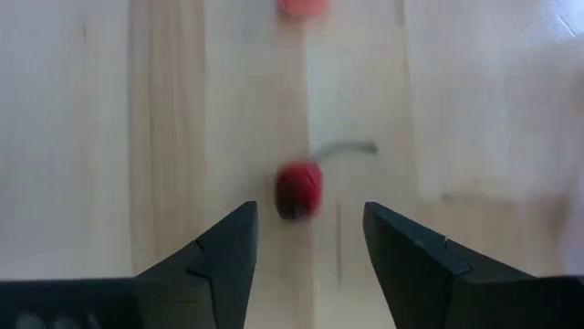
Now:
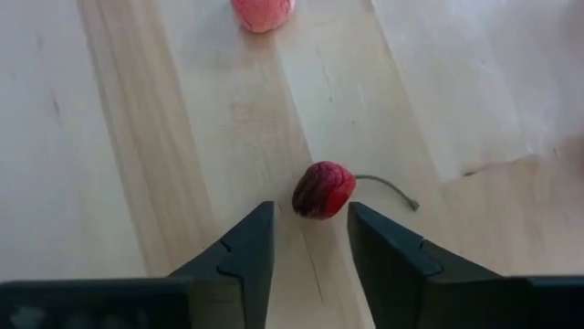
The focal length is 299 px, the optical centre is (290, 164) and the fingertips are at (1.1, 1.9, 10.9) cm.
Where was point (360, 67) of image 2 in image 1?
[377, 73]
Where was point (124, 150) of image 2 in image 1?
[138, 97]
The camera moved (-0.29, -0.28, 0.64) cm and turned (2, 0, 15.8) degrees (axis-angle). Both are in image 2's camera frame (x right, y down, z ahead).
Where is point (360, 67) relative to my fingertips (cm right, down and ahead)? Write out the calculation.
Same point in image 1: (377, 73)
Lens distortion: small
Without the rotation = (377, 73) rotated by (-2, 0, -15.8) degrees = (350, 64)
Parallax in x = 350 − 360 = -10 px
Pixels from centre = 350 − 290 = 60 px
Depth = (focal length × move right − pixels from centre × move ahead) ÷ parallax = (299 × (-0.29) − 60 × 0.64) ÷ (-10) = (-86.71 − 38.4) ÷ (-10) = -125.11 ÷ (-10) = 12.5 cm
Right of the camera = (x − centre x) × depth ÷ focal length = (360 − 290) × 12.5 ÷ 299 = 2.9 cm
Down from the camera = (y − centre y) × depth ÷ focal length = (67 − 164) × 12.5 ÷ 299 = -4.1 cm
From the fingertips = (right, down, depth) − fingertips = (2.9, -4.1, 12.5) − (1.1, 1.9, 10.9) = (1.8, -6.0, 1.6) cm
If I closed now, would that point be between the fingertips? no
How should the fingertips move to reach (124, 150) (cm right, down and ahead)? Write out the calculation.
Same point in image 1: (138, 97)
Lens distortion: small
Without the rotation = (138, 97) rotated by (-2, 0, -15.8) degrees = (128, 151)
Parallax in x = 128 − 124 = 4 px, too small to triangulate
Estimated depth ≈ 12.0 cm
Right of the camera = (x − centre x) × depth ÷ focal length = (124 − 290) × 12.0 ÷ 299 = -6.7 cm
Down from the camera = (y − centre y) × depth ÷ focal length = (150 − 164) × 12.0 ÷ 299 = -0.6 cm
From the fingertips = (right, down, depth) − fingertips = (-6.7, -0.6, 12.0) − (1.1, 1.9, 10.9) = (-7.8, -2.5, 1.1) cm
If I closed now, would that point be between the fingertips? no
